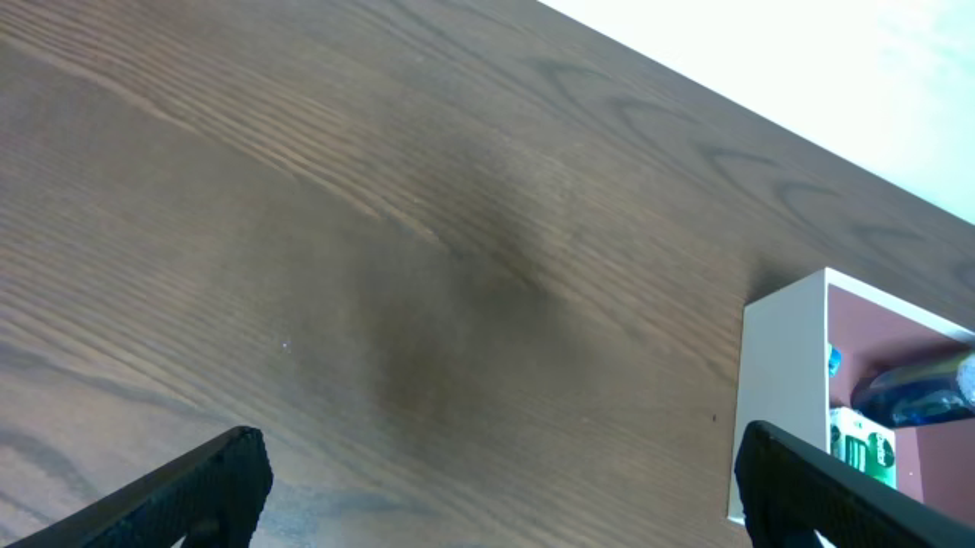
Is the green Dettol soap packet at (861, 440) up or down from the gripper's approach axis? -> down
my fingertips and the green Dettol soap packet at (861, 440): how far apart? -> 44cm
